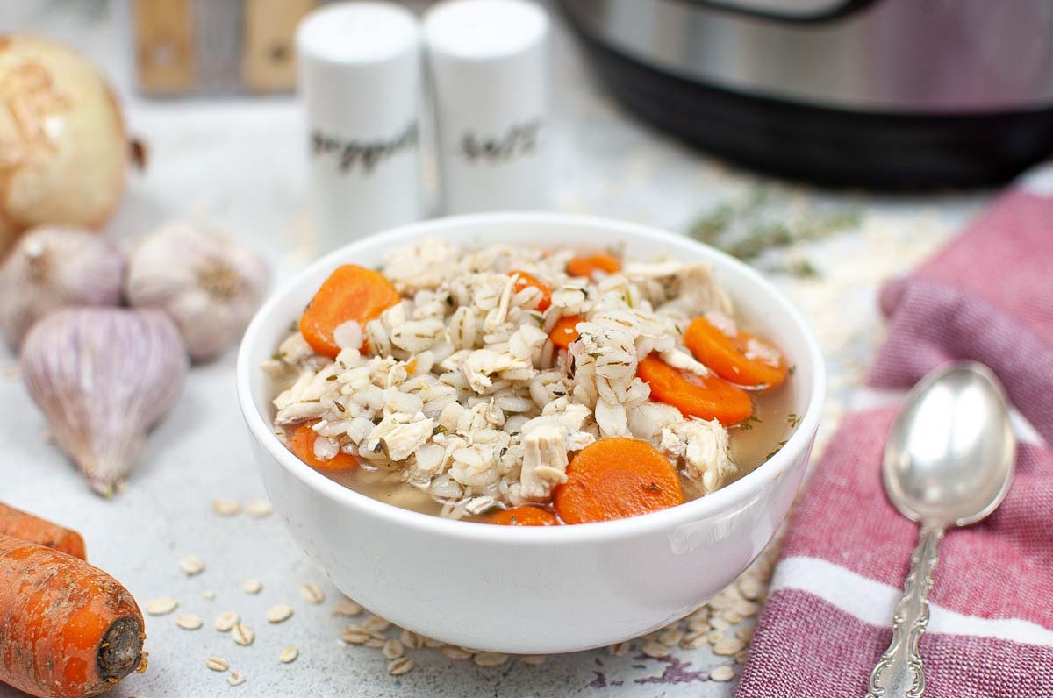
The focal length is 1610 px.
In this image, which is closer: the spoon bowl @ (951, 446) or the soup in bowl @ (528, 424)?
Looks like the soup in bowl.
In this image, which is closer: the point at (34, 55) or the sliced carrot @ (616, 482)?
Looks like the sliced carrot @ (616, 482).
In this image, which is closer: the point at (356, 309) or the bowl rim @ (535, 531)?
Looks like the bowl rim @ (535, 531).
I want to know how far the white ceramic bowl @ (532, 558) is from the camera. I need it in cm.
Roughly 36.3 cm from the viewpoint.
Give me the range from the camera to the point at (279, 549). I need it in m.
Estimated at 0.459 m.
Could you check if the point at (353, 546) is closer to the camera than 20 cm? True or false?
False
